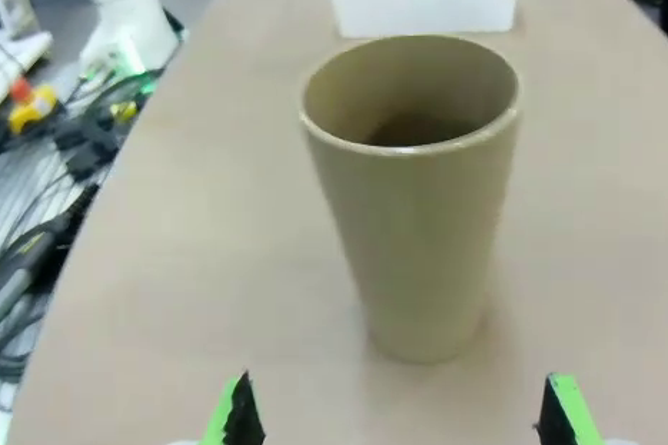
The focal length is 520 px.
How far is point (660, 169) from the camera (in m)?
0.374
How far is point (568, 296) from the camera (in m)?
0.304
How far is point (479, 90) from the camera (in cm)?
21.9
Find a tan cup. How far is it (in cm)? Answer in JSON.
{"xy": [408, 118], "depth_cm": 24.5}
